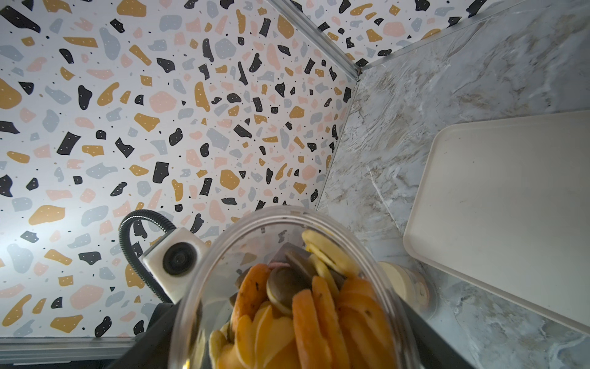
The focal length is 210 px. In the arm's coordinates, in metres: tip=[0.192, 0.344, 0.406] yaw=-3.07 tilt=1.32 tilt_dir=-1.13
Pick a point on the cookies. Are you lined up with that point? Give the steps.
Cookies: at (287, 287)
Going straight down, the gripper lands at: (532, 340)
Offset right in the image ~ 0.019 m (measured parallel to the ground, though from here the point appears left of the landing spot)
Offset up in the image ~ 0.000 m
Image right, in the arm's axes = (cos(yaw), sin(yaw)) = (cos(-3.07), sin(-3.07)) = (-0.997, -0.072)
Image up, in the arm's axes = (-sin(yaw), cos(yaw)) = (0.072, -0.997)
Move = offset right * image right + offset up * image up = 0.019 * (-0.997, -0.072) + 0.000 * (0.072, -0.997) = (-0.019, -0.001) m
Target = tip + move = (0.192, 0.344) + (-0.019, -0.001) = (0.173, 0.343) m
Distance to move = sqrt((-0.019)**2 + (-0.001)**2) = 0.019 m
Lined up (within 0.02 m)? 0.019 < 0.02, so yes
